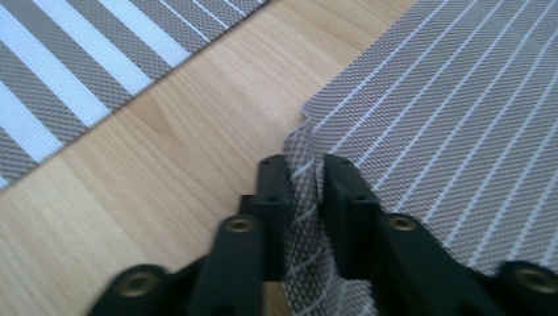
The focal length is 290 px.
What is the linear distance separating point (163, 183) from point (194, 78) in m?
0.053

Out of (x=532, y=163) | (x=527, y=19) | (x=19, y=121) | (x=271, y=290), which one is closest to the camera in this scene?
(x=271, y=290)

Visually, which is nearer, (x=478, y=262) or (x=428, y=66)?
(x=478, y=262)

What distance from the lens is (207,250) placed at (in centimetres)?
11.2

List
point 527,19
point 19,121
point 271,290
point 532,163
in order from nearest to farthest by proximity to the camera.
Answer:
point 271,290 → point 19,121 → point 532,163 → point 527,19

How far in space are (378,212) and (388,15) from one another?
0.143 meters

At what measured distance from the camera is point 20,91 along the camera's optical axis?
0.123 m

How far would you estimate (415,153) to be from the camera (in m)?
0.139

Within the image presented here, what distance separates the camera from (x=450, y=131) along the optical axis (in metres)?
0.146

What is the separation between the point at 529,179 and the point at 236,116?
0.488 feet

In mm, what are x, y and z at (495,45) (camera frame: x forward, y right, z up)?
(170, 131, 68)

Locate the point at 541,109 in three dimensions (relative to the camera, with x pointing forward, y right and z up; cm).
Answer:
(15.8, 14.7, 2.7)

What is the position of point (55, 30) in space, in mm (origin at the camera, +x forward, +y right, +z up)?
(136, -106, 61)

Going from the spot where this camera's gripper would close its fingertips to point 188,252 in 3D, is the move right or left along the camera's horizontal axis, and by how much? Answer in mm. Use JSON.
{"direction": "left", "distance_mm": 44}

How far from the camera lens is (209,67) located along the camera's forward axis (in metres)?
0.141

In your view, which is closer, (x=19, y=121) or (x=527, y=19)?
(x=19, y=121)

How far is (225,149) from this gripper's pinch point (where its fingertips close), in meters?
0.038

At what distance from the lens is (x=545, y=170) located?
0.145m

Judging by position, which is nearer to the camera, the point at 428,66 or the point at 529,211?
the point at 529,211

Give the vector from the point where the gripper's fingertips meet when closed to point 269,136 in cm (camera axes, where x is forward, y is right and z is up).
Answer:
(2.0, -1.3, 1.9)

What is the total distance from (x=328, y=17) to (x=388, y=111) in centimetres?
6.5

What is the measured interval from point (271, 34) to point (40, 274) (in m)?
0.145

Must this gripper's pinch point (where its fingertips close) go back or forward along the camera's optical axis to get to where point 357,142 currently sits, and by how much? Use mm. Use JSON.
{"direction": "forward", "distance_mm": 22}

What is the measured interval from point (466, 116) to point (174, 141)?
0.486 ft

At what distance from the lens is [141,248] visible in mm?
110

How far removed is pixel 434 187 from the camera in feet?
0.439

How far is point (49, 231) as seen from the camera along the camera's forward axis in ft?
0.352
